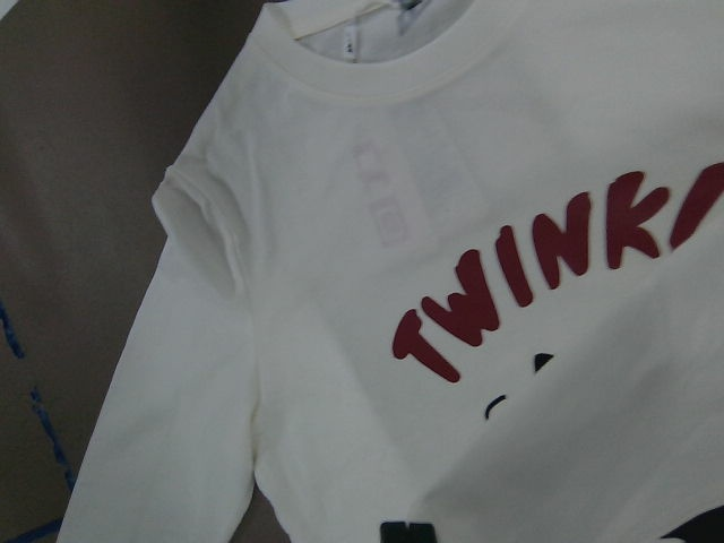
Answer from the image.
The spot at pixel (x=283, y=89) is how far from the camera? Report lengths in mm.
about 344 mm
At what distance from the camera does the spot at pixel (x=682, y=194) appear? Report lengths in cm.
about 26.0 cm
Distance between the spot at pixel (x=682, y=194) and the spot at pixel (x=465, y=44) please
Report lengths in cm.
about 14.1 cm
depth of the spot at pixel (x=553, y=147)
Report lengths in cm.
about 28.4 cm
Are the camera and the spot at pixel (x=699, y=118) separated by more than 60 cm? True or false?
false
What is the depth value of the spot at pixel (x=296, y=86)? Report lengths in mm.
about 341 mm
